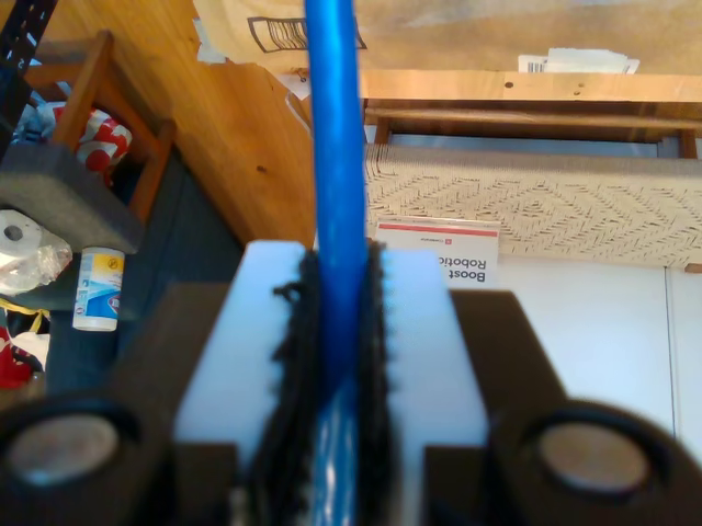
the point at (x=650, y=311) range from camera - 166 cm
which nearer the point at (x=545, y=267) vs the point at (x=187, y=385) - the point at (x=187, y=385)
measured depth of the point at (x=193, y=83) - 189 cm
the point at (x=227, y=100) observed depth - 194 cm
